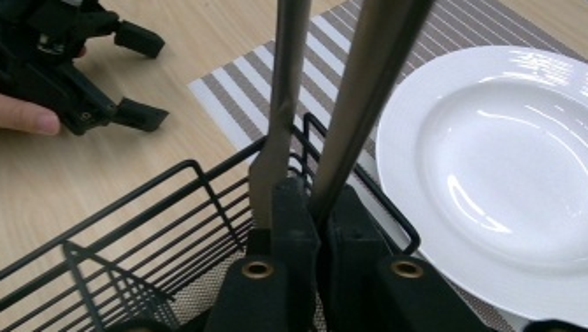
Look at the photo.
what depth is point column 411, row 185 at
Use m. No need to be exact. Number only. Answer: 0.26
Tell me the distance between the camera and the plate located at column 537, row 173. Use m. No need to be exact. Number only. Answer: 0.29
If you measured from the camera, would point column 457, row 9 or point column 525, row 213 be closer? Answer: point column 525, row 213
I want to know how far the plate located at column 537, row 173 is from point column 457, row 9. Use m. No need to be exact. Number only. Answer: 0.19
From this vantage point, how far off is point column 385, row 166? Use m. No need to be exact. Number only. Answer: 0.27
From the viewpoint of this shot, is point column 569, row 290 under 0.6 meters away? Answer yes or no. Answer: Yes
